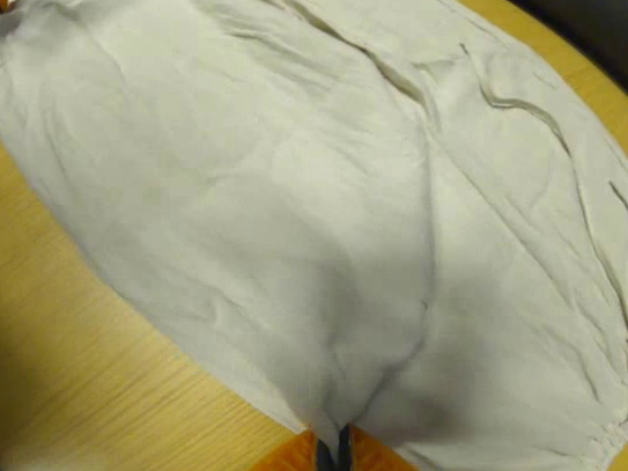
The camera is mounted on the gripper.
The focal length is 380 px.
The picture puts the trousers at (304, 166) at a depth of 7.7in.
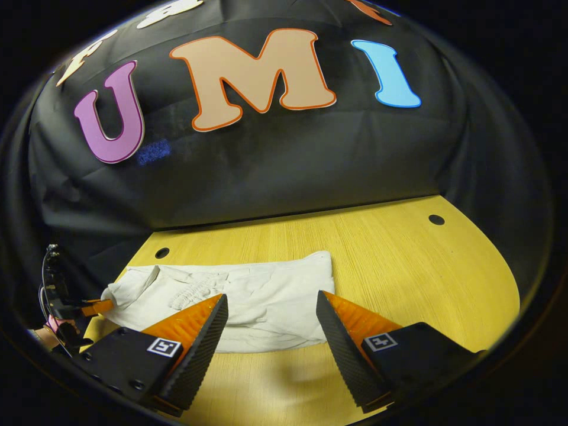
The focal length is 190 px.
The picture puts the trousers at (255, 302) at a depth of 13.1in.
